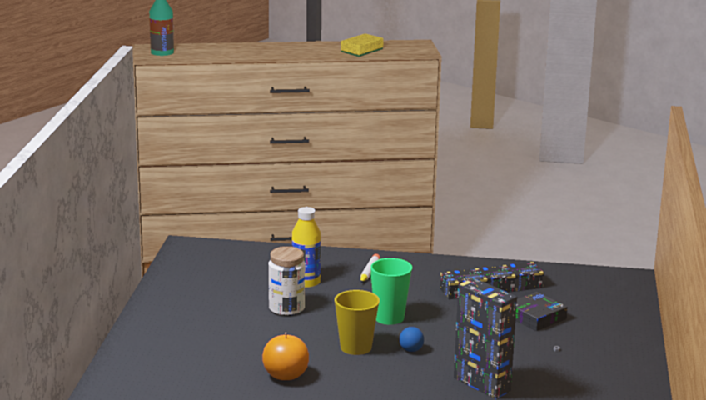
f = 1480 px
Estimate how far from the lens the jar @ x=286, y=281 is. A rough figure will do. 9 feet
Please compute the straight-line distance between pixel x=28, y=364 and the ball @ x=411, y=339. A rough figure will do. 2 feet
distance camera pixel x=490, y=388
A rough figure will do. 8 feet
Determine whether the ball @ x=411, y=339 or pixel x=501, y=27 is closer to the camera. The ball @ x=411, y=339
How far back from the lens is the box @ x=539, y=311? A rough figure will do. 9 feet
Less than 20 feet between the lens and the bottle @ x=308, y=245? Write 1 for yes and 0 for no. 1
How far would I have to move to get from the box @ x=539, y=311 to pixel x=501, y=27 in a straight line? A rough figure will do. 13 feet
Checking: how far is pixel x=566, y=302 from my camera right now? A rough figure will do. 9 feet
